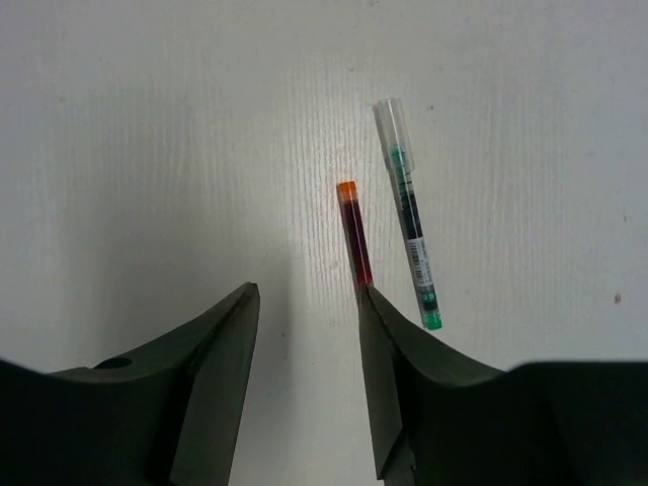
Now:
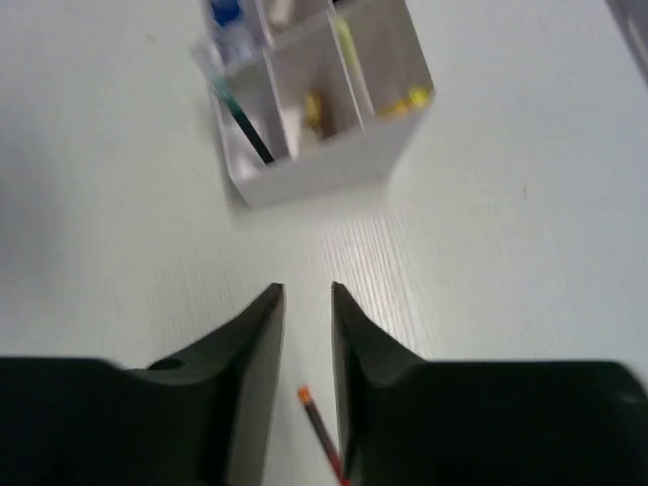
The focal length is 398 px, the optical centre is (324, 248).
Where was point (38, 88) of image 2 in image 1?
out of view
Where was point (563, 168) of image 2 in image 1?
out of view
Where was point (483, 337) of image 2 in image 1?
[576, 182]
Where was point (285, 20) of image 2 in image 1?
out of view
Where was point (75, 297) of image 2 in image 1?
out of view
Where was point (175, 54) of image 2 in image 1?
out of view
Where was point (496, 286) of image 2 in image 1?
[612, 122]
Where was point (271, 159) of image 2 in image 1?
out of view
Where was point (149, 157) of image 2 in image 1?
out of view
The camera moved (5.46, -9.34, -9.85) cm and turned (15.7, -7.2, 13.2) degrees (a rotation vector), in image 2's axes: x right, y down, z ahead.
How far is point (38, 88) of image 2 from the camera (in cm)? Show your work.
Match in image 1: out of view, so can't triangulate
Depth ~ 39.4 cm
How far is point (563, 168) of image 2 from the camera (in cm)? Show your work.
Match in image 1: out of view, so can't triangulate
Depth ~ 38.4 cm
